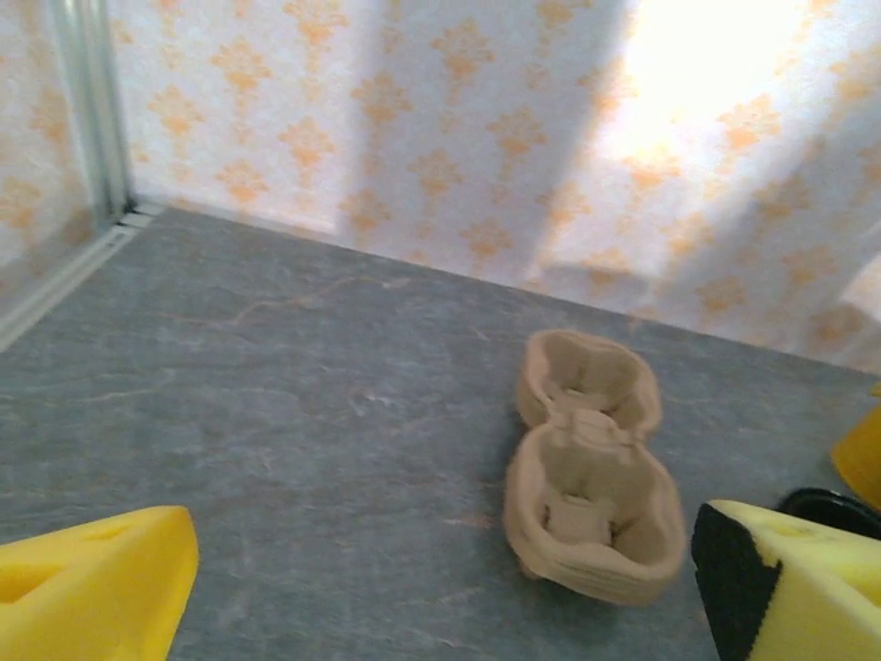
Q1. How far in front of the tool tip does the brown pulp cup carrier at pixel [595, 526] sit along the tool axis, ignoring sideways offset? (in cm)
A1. 20.2

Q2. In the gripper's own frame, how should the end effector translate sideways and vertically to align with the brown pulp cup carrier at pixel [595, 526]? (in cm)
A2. right 10.4, down 20.4

